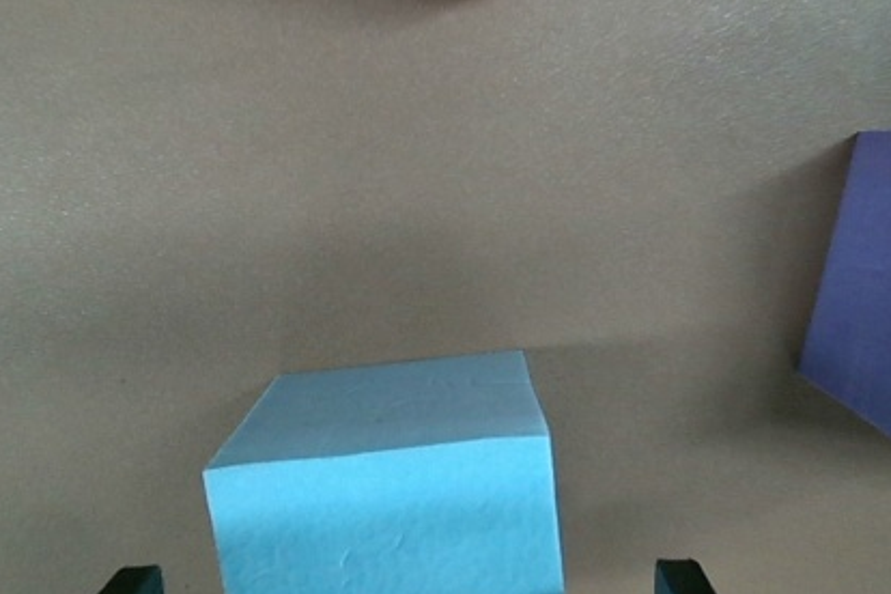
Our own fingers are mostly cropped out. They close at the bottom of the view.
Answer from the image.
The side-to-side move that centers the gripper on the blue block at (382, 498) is 0.4 cm left.
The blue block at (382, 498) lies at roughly 14.2 cm from the camera.
